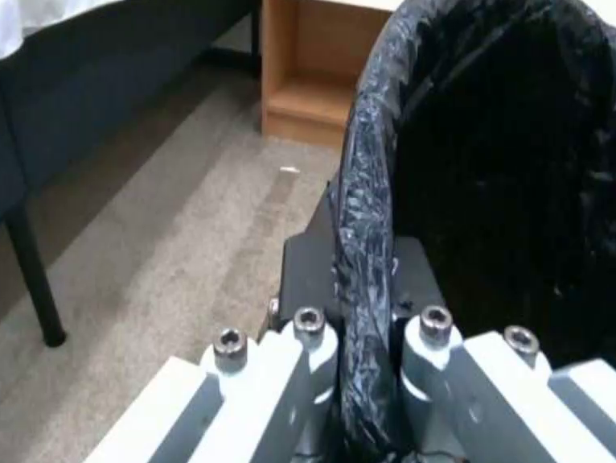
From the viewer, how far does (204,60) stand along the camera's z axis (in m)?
1.41

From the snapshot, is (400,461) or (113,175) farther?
(113,175)

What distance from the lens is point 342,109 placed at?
1040mm

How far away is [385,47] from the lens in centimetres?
13.0

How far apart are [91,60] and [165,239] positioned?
290 millimetres

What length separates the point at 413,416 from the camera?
0.299 ft

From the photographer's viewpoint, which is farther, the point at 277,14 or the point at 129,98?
the point at 277,14

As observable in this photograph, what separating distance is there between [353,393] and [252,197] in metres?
0.80

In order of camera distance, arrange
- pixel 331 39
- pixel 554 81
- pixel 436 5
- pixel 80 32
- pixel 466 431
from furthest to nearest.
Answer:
pixel 331 39 → pixel 80 32 → pixel 554 81 → pixel 436 5 → pixel 466 431

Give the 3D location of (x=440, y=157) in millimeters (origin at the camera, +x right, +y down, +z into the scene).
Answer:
(66, -28, 197)

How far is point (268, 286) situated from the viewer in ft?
2.28

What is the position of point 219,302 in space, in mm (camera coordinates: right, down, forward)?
(-148, 89, 663)

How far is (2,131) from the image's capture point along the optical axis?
422 mm

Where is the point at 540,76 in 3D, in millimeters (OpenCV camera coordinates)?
(107, -54, 179)

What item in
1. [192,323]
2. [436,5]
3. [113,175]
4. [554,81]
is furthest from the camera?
[113,175]

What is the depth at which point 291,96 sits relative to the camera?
3.564 feet

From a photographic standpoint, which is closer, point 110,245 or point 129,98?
point 129,98

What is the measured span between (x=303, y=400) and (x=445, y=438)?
3.3cm

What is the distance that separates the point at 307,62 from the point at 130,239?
749mm

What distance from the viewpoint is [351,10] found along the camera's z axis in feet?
3.84

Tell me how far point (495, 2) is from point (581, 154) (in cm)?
8.8

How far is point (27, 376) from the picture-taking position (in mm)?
542

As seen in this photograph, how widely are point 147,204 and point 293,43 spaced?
603 millimetres
